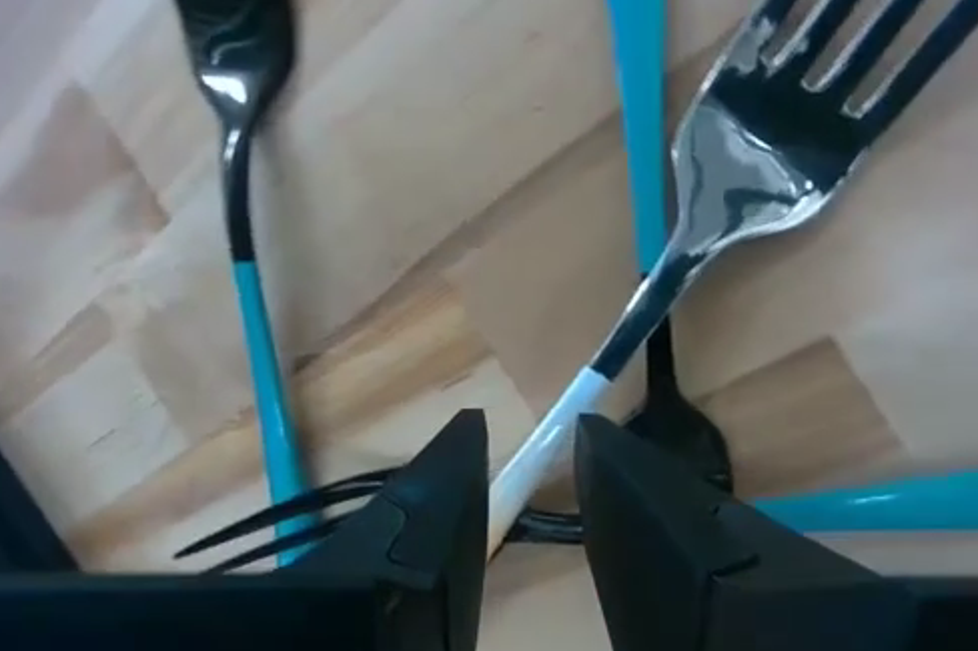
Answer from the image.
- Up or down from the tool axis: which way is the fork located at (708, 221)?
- up
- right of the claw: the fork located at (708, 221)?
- yes
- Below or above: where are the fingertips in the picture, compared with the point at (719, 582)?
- above
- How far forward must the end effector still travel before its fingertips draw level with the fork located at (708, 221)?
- about 0.3 inches
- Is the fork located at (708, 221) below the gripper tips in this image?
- no
